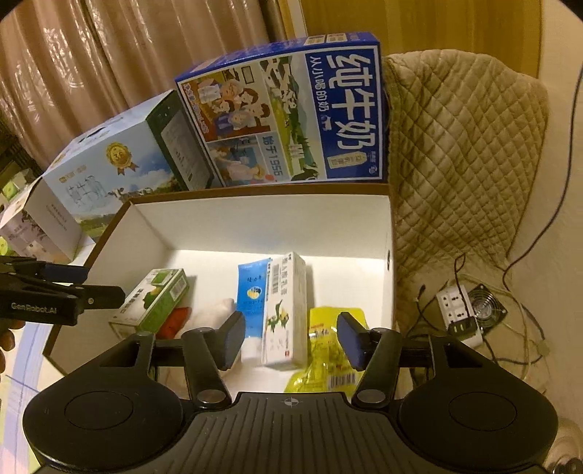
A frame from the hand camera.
Operator: What distance is pixel x=399, y=197 from the camera at?
Robot: 46.2 centimetres
Operator: Could you check which is nearer to the camera, pixel x=323, y=57 or pixel x=456, y=71?
Robot: Pixel x=323, y=57
Operator: Distance of pixel x=302, y=96 from camera < 60 centimetres? Yes or no?
Robot: Yes
Operator: Please tell me the depth of pixel x=500, y=123 as seen from the camera.
Robot: 35.1 centimetres
Operator: Report the depth value at pixel x=120, y=262.
Robot: 31.5 centimetres
